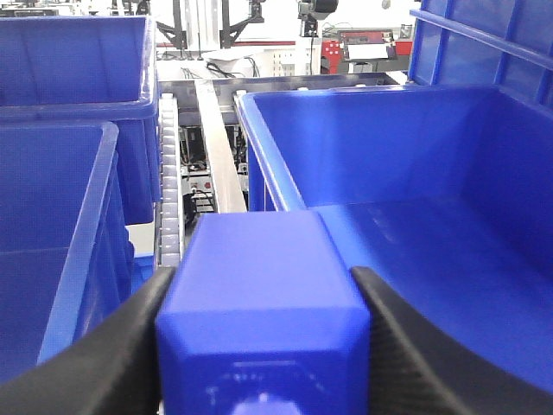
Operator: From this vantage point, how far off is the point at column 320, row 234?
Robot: 10.9 cm
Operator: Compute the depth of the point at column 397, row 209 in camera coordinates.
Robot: 59.2 cm
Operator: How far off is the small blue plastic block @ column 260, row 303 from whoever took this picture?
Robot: 8.2 cm
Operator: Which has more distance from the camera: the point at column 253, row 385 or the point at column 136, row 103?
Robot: The point at column 136, row 103
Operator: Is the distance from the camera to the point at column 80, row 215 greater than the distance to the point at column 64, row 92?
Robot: No
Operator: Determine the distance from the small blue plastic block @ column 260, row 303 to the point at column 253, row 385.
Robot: 1.4 cm
